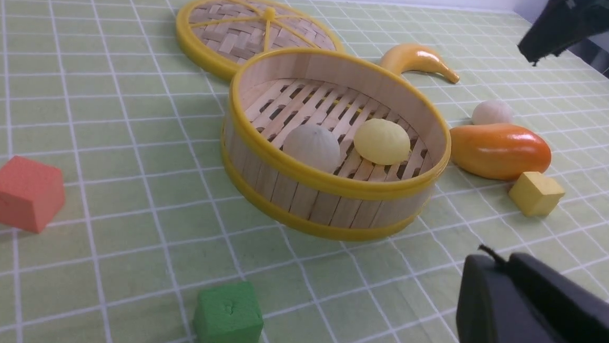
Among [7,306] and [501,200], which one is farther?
[501,200]

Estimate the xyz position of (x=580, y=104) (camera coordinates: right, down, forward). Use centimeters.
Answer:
(45.5, -11.0, 77.6)

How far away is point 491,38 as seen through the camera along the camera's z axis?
2.945 feet

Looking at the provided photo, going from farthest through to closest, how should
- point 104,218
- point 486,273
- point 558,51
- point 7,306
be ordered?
point 558,51, point 104,218, point 7,306, point 486,273

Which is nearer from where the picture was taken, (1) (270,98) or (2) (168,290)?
(2) (168,290)

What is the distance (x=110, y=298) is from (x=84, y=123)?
0.184 metres

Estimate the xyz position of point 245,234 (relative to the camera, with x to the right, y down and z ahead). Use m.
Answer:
(-0.048, 0.051, 0.388)

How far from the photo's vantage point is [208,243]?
0.371 metres

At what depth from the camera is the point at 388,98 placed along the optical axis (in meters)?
0.536

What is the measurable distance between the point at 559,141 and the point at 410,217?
1.149 feet

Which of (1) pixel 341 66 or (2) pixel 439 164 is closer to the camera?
(2) pixel 439 164

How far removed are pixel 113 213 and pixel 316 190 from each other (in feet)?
0.516

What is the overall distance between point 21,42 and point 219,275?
1.111 feet

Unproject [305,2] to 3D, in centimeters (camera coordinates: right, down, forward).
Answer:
(0.2, -27.9, 78.3)

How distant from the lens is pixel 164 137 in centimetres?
44.7

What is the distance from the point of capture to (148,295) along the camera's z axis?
32.7cm

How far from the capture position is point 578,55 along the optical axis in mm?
1230

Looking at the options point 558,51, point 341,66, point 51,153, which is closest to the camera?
point 51,153

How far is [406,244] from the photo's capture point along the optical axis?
0.426 meters

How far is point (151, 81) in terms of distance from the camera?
504 mm

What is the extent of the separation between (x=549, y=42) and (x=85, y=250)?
1.384ft

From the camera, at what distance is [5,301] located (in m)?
0.299

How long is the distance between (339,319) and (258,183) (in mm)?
129
